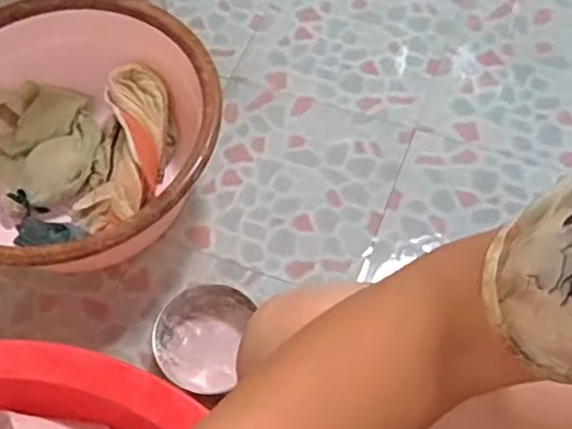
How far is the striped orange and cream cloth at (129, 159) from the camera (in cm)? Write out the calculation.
Opposite edges: (141, 64), (95, 233)
Physical span ≈ 24.0 cm
Apparent span = sqrt((141 - 95)^2 + (233 - 64)^2) = 175 px
Focal length ≈ 670 px
Distance = focal length * physical span / apparent span = 670 * 24.0 / 175 = 91.9 cm
